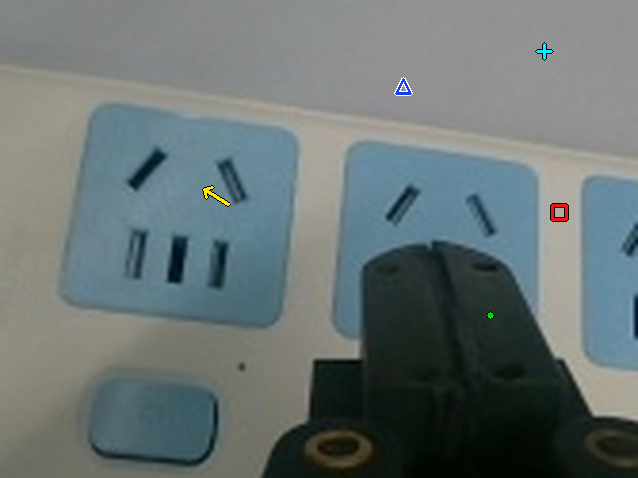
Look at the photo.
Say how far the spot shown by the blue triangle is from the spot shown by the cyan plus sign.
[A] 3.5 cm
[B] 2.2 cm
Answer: A
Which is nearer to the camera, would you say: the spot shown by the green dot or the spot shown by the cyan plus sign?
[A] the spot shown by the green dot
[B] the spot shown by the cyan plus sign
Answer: A
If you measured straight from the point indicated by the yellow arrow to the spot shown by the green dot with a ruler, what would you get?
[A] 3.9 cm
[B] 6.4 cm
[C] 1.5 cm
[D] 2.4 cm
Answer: B
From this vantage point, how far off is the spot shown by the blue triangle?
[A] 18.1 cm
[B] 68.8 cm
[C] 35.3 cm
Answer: A
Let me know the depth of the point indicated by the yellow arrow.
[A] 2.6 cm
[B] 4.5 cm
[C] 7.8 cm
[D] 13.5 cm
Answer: D
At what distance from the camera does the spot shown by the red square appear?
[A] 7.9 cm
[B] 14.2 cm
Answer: B
